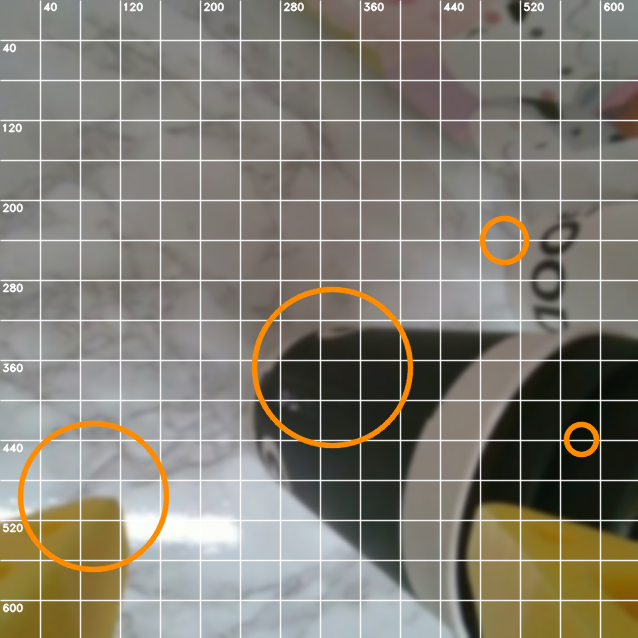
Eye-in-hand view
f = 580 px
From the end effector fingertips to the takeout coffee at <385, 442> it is 4.8cm.
